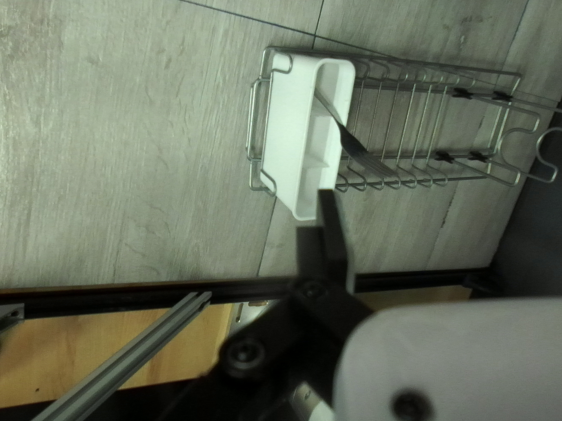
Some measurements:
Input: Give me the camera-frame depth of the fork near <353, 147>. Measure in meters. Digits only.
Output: 0.40
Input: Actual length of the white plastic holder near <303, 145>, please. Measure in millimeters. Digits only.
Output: 152
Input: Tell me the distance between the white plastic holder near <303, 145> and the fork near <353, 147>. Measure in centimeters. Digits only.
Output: 5
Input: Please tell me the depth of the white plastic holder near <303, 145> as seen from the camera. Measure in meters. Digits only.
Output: 0.40
